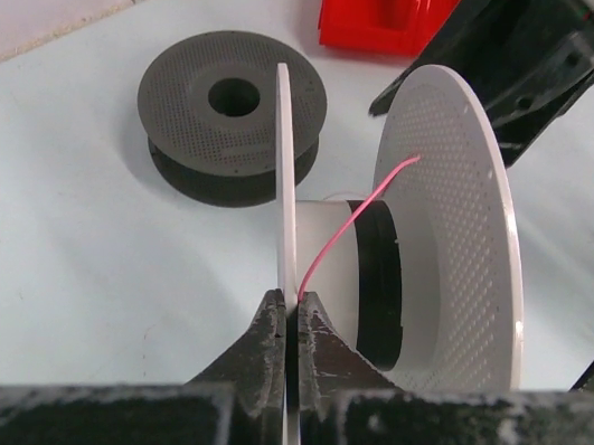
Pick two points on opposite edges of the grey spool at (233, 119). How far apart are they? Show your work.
Physical size: about 18.8 cm
Edges: (141, 119), (323, 119)
Size in the image = 323 - 141 = 182 px
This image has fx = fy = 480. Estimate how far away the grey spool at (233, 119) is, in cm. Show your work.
Distance = focal length * physical size / size in the image = 480 * 18.8 / 182 = 49.6 cm
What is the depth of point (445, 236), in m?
0.181
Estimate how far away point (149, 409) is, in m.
0.033
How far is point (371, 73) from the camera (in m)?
0.639
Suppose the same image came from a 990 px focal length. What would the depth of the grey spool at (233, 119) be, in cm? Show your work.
Distance = focal length * physical size / size in the image = 990 * 18.8 / 182 = 102.3 cm
